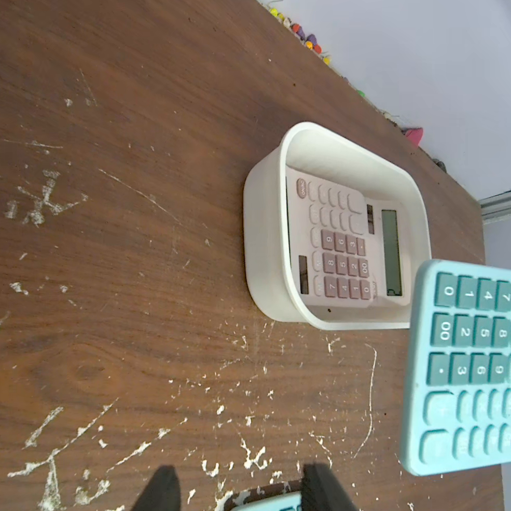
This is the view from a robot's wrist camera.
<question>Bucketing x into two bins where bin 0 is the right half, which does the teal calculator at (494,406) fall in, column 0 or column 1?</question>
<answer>column 0</answer>
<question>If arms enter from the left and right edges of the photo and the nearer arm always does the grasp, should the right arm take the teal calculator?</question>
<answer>yes</answer>
